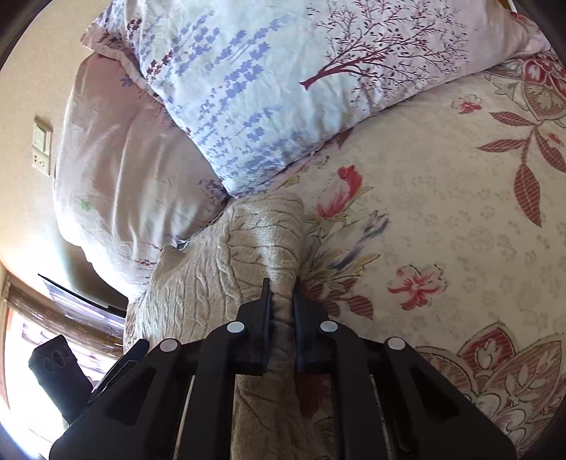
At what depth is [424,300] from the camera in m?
0.084

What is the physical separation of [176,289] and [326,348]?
0.466 ft

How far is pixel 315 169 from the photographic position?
18.2 centimetres

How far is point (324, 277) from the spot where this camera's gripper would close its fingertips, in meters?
0.027

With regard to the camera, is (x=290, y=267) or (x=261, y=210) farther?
(x=261, y=210)

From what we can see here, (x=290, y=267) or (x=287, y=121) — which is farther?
(x=287, y=121)

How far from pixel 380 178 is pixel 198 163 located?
207mm

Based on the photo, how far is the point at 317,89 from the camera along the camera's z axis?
0.130m

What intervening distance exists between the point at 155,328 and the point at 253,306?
0.463 feet

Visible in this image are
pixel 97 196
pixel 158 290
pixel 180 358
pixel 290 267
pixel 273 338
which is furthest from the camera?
pixel 97 196

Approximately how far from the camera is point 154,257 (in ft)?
1.080

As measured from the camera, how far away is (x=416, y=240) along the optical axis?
100mm

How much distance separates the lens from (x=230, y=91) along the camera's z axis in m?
0.148

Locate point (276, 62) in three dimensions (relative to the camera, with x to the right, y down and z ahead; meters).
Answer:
(-0.005, -0.119, 0.122)

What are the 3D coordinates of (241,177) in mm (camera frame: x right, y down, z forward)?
(-42, -53, 215)

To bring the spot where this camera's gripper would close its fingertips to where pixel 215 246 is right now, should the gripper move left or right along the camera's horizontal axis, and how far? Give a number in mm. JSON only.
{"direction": "left", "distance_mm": 48}

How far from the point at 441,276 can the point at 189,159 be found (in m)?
0.270

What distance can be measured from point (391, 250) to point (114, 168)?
1.051 feet

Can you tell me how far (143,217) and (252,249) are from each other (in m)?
0.232

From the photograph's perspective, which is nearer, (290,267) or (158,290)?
(290,267)

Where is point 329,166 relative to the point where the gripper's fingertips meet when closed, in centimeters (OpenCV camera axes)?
(3.8, -8.9, 4.4)

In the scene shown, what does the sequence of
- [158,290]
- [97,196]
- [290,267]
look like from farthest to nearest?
[97,196], [158,290], [290,267]

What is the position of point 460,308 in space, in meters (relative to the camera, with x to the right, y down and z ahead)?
(0.079, 0.035, 0.069)

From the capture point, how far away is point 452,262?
81 millimetres

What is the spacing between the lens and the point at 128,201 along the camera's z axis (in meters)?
0.248

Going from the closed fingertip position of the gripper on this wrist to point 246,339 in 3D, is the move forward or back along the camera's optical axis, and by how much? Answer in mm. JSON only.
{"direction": "back", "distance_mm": 54}

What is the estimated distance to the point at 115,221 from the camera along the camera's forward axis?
0.256 m
